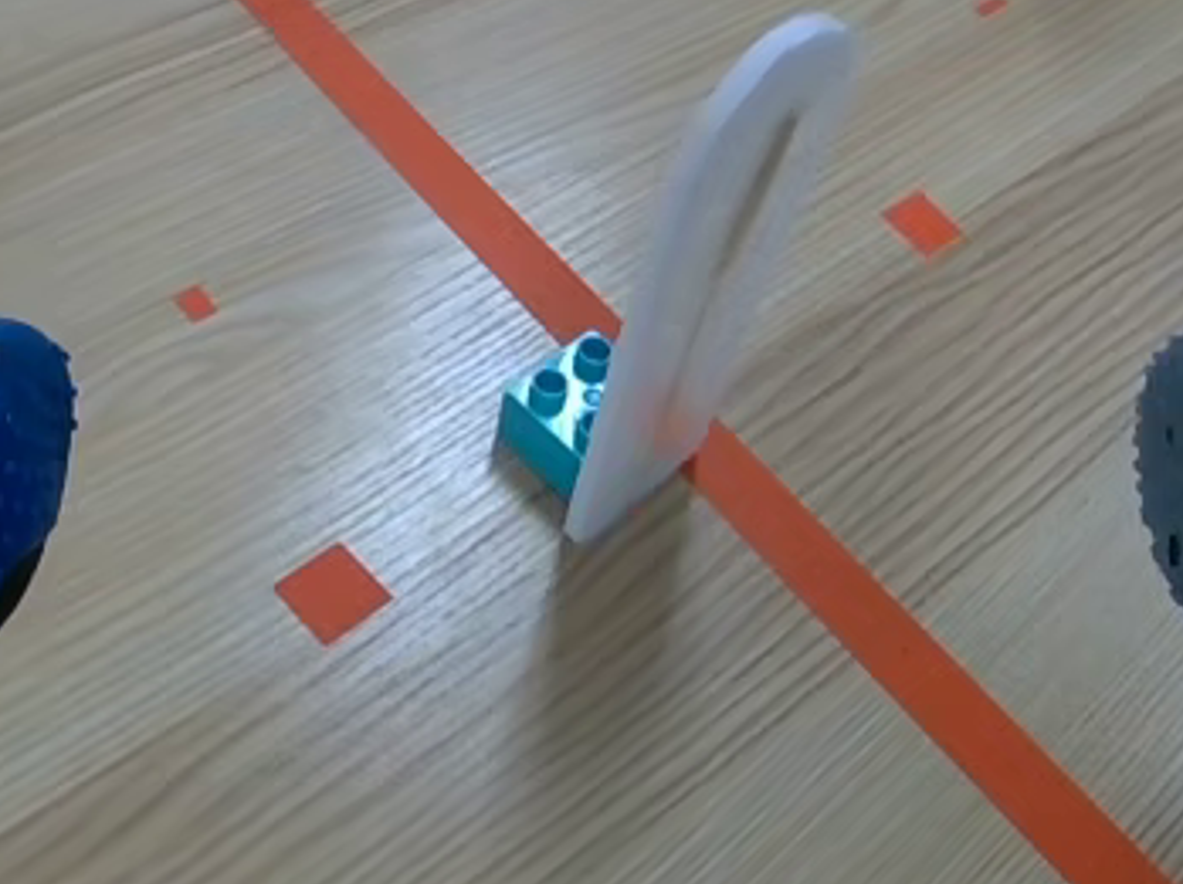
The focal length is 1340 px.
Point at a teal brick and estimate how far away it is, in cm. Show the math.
Position in the image: (560, 421)
Edges: (532, 469), (567, 342)
Apparent size = √((567 − 532)² + (469 − 342)²) = 132 px
True size ≈ 3.4 cm
Distance from the camera = focal length × true size / apparent size = 1340 × 3.4 / 132 = 34.5 cm
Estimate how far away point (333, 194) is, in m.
0.382
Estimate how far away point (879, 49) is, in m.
0.456
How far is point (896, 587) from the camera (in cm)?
33.0
